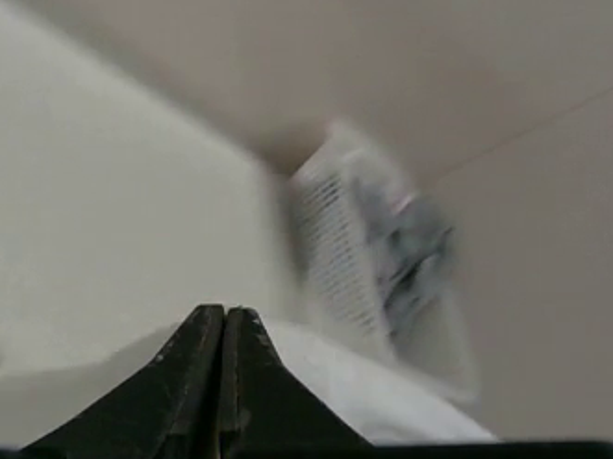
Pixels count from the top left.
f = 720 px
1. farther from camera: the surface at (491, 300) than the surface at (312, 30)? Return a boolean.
True
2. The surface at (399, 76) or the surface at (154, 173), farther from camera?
The surface at (399, 76)
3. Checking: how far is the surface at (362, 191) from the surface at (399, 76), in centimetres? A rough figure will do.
16 centimetres
